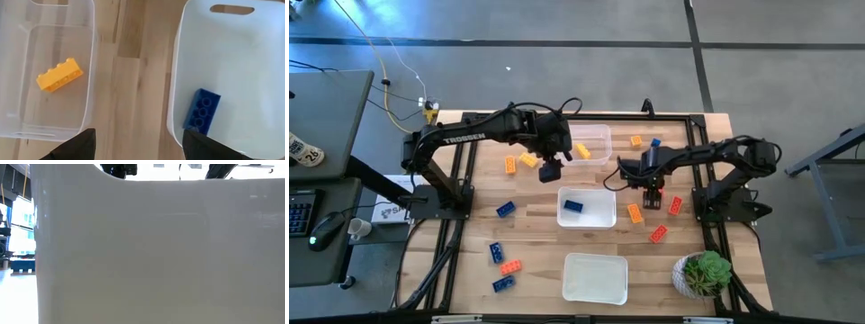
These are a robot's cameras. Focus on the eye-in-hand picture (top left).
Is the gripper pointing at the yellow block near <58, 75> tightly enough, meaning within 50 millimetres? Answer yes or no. No.
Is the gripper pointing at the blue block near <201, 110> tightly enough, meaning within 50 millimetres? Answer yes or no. No.
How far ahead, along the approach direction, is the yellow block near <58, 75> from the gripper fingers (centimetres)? Estimated 19.4 centimetres.
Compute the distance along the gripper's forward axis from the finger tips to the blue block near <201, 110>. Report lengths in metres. Looks like 0.178 metres.
